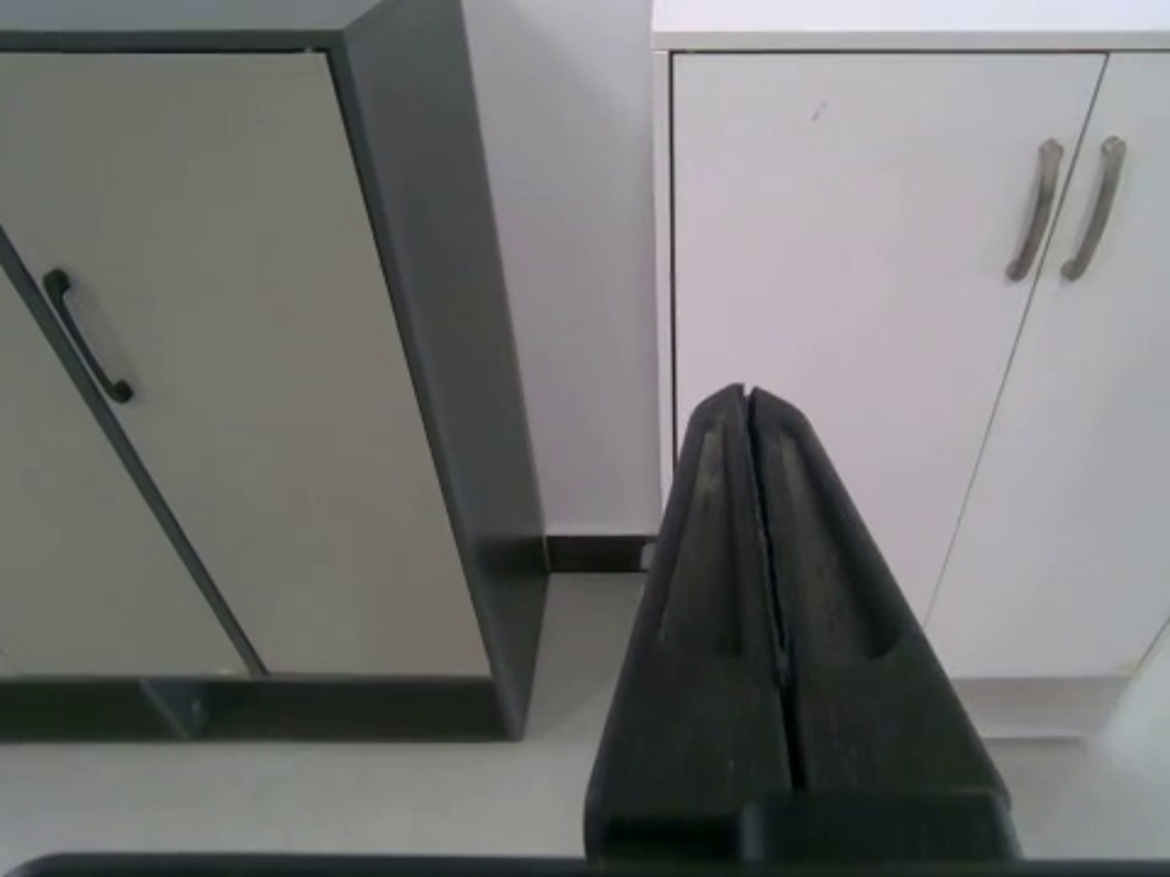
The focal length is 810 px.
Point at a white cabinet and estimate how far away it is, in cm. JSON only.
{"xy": [881, 342], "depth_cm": 56.3}
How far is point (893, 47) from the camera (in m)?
0.433
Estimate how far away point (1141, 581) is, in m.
0.739
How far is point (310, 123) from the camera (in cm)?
45.9
